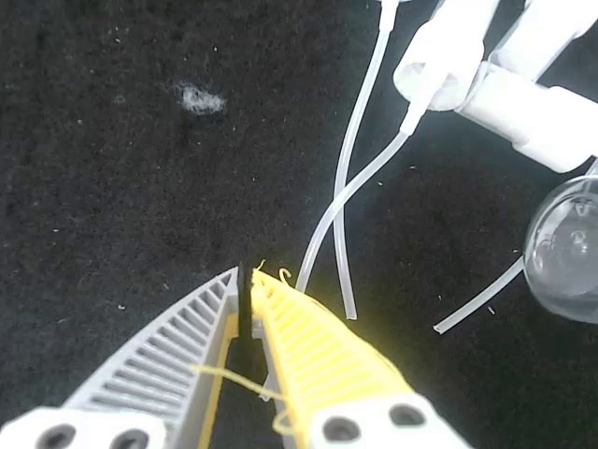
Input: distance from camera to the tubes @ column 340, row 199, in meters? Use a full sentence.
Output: The tubes @ column 340, row 199 lies at roughly 0.142m from the camera.
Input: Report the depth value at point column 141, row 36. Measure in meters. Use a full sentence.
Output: Point column 141, row 36 is at a depth of 0.142m.
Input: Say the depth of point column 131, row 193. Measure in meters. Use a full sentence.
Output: The distance from the camera to point column 131, row 193 is 0.139m.
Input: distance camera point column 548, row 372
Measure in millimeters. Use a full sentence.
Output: Measured from the camera, point column 548, row 372 is 144mm away.
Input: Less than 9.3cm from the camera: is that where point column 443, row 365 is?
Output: No.
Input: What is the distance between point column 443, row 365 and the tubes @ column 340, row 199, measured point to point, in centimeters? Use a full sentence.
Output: Going straight from point column 443, row 365 to the tubes @ column 340, row 199 covers 6.5cm.
